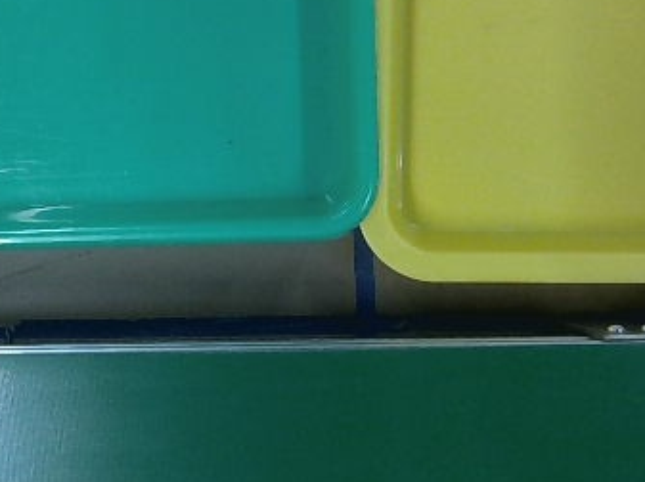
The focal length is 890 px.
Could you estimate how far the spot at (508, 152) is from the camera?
17.5 in
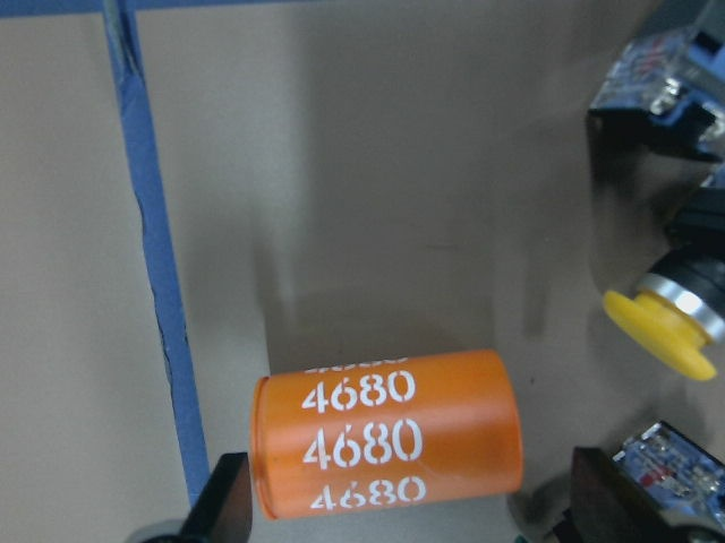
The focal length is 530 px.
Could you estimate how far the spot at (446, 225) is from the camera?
7.1 in
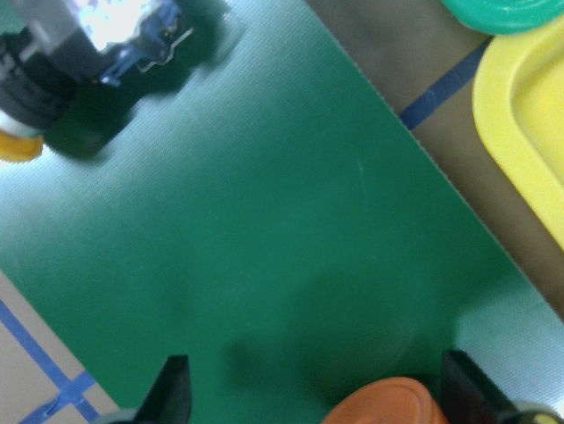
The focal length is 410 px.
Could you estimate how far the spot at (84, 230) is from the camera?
6.1 in
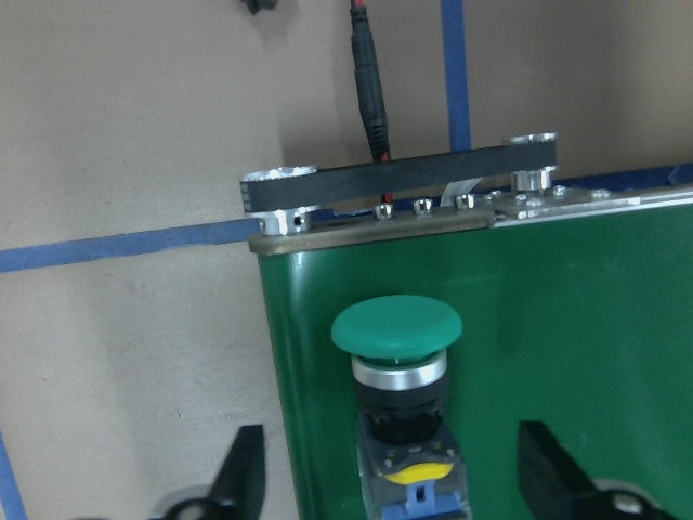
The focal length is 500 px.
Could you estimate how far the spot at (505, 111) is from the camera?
9.1 in
